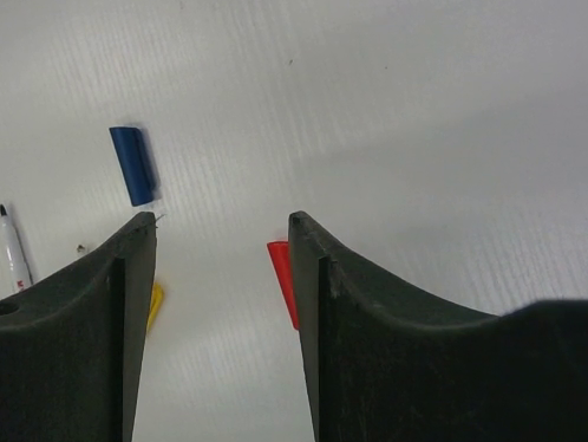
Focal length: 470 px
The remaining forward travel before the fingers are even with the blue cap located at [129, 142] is 0.075 m.
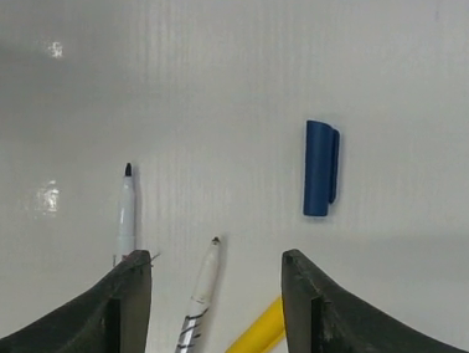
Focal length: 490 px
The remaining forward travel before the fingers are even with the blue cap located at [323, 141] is 0.074 m.
